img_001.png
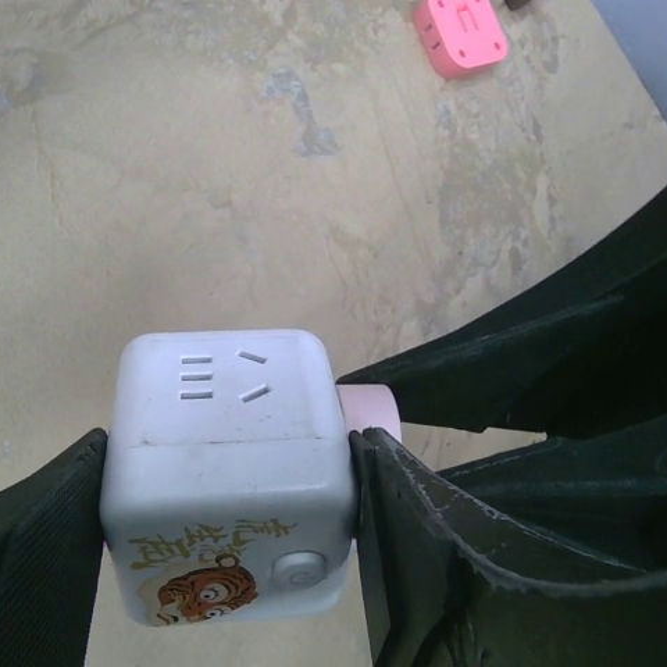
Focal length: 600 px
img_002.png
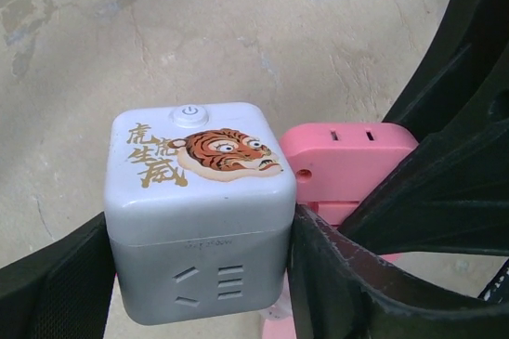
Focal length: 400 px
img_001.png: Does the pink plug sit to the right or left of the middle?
right
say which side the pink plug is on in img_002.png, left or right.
right
